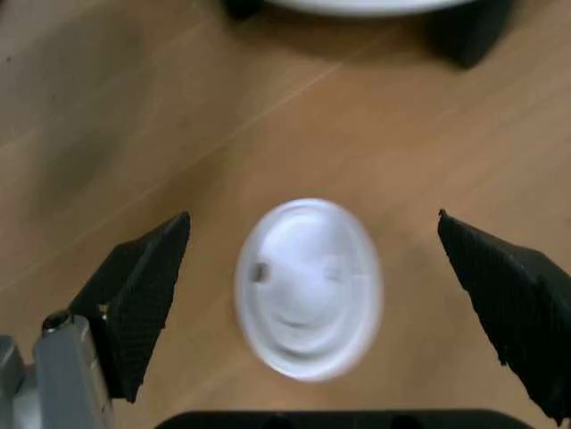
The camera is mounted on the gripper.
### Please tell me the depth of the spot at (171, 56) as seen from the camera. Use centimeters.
31.3

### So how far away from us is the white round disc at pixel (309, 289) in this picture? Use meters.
0.201

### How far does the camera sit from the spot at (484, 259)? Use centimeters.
9.4

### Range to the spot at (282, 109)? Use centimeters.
26.7

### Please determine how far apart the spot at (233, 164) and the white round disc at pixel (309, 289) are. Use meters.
0.109

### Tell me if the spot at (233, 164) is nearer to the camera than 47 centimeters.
Yes.

